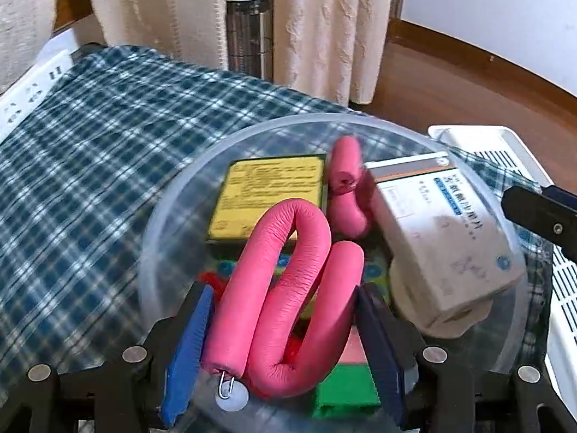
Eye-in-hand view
### With sorted(objs, key=lambda o: o.x), would the white power strip appear before or after a detection at the image's centre column?
before

### Cutting a strip off one side of this photo to lose the white power strip but keep the bent pink foam roller, which side should I cut, right or left?
left

### Would the white power strip need a longer hook than the bent pink foam roller to pull it in to the camera?
yes

### If the robot must leave behind whichever item appears nearer the bottom of the photo, which of the bent pink foam roller or the white power strip does it take?
the white power strip

### If this scene were split into depth-ordered layers for compositing, would the layer for the white power strip sit above the layer for the bent pink foam roller?
no

